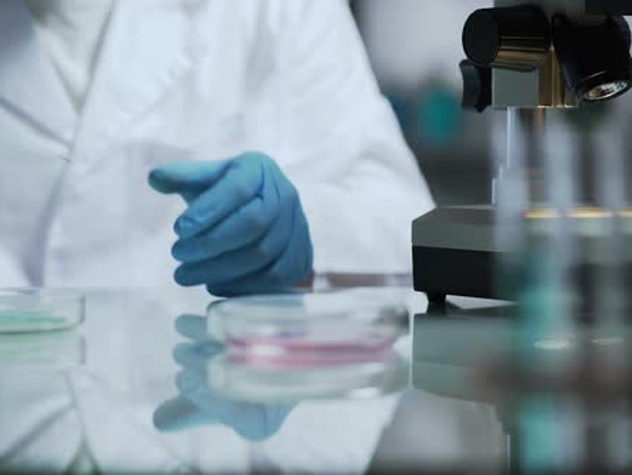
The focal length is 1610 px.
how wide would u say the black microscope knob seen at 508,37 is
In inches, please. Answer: ~1.4in.
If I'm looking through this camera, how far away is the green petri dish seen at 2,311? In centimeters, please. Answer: ~90.2cm.
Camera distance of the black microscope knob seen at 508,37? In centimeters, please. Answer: ~91.8cm.
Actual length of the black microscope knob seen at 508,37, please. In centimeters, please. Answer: ~5.1cm.
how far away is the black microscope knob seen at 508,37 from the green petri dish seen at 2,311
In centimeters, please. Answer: ~32.7cm.
